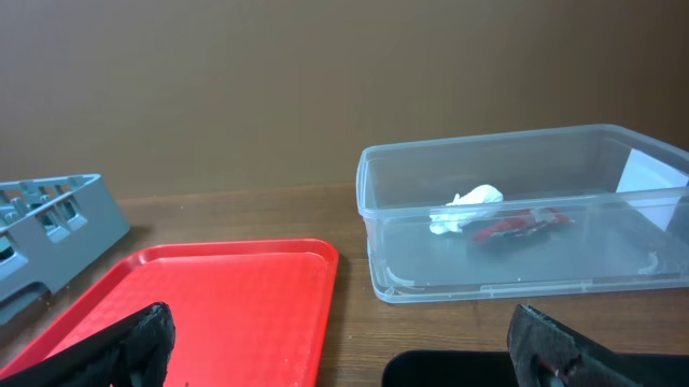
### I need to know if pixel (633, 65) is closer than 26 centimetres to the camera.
no

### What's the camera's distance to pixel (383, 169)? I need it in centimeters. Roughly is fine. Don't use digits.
forty-eight centimetres

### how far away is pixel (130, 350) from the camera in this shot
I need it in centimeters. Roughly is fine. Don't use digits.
eight centimetres

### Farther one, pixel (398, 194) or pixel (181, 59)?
pixel (181, 59)

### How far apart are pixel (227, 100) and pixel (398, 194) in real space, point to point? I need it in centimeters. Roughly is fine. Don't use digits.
thirty-four centimetres

